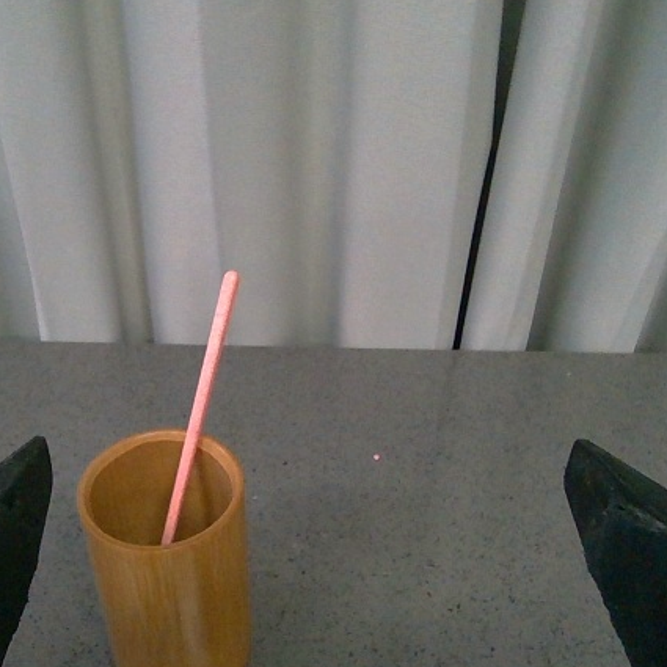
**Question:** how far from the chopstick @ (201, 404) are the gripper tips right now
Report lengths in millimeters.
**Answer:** 227 millimeters

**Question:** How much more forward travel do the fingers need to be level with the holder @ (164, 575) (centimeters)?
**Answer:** 10.4 centimeters

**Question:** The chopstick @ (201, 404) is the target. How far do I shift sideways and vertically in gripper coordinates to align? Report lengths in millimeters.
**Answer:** 31 millimeters to the left, then 132 millimeters down

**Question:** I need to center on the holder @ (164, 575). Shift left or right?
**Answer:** left

